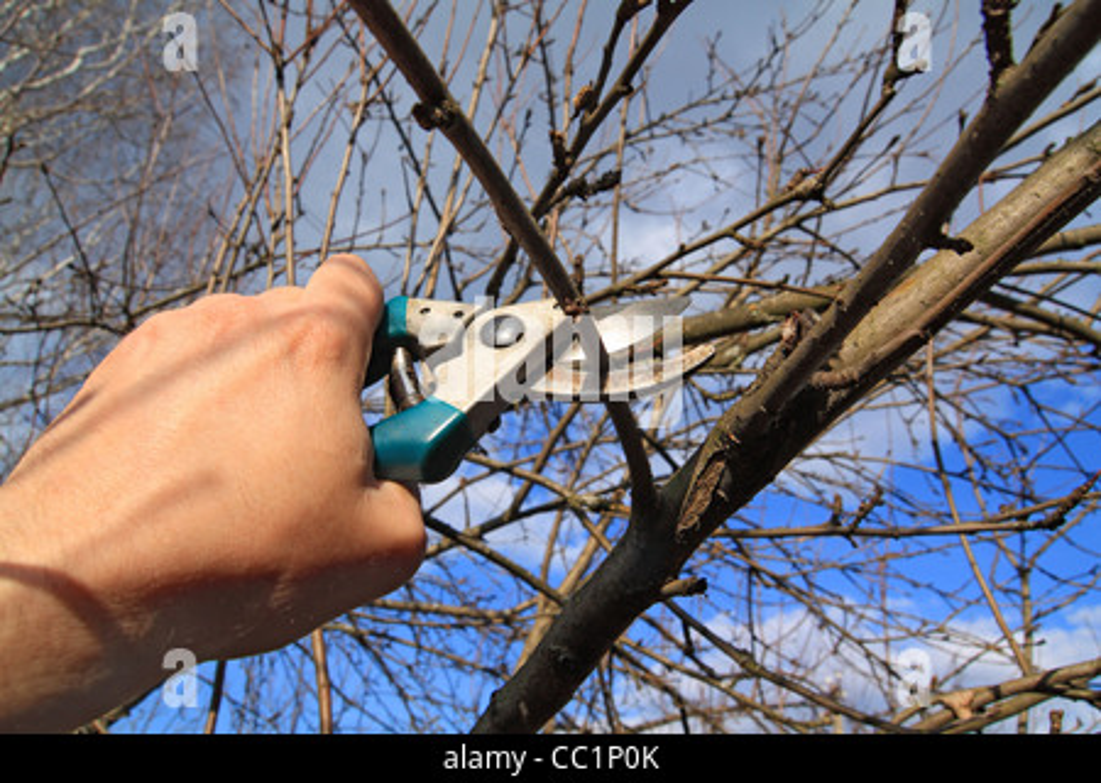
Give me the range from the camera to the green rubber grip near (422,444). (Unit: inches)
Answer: Around 13.0 in.
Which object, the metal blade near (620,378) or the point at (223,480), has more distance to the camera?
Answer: The metal blade near (620,378).
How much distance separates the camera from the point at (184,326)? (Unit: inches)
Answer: Around 13.0 in.
